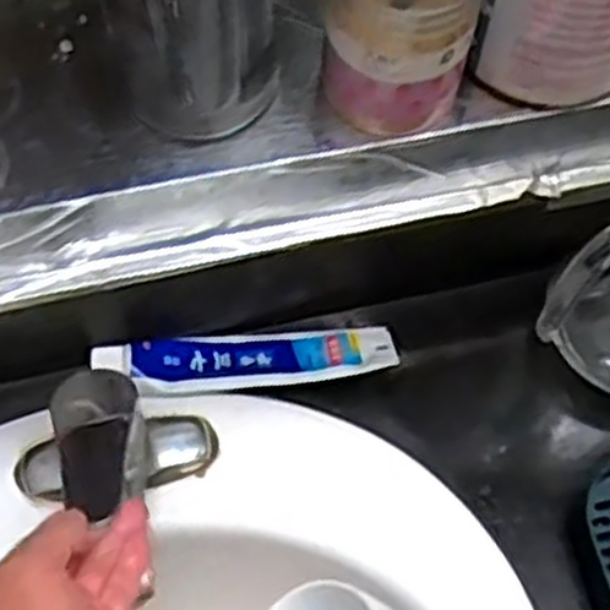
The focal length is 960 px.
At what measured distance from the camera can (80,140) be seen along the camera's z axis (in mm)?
573

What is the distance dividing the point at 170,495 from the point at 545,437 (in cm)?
35.2

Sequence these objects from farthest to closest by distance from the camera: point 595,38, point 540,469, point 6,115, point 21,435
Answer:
1. point 540,469
2. point 21,435
3. point 6,115
4. point 595,38

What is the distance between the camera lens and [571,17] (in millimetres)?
511

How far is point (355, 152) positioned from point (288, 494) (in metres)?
0.23

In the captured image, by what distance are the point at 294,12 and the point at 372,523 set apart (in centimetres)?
33.3

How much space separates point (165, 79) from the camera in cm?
54.7

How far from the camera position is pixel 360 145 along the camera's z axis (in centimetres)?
58.1

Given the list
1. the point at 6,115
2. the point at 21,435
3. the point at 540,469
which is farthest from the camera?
the point at 540,469

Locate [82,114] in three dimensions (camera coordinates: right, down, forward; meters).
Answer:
(-0.133, -0.114, 0.584)

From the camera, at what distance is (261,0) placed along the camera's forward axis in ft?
1.77

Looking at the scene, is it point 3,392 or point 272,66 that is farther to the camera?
point 3,392

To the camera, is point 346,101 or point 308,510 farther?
point 308,510

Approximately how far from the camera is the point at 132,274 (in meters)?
0.61

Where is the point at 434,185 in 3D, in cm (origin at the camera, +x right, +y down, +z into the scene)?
(8.5, -7.8, 63.3)

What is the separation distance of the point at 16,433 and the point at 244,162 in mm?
238

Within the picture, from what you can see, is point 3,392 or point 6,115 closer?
point 6,115

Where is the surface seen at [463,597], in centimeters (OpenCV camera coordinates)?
(10.0, 18.4, 59.5)

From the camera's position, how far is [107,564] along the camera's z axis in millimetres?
469

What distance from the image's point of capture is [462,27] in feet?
1.74

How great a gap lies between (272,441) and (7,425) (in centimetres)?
17.6

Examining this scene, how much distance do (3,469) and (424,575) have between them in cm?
27.9

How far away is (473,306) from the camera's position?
0.83 m
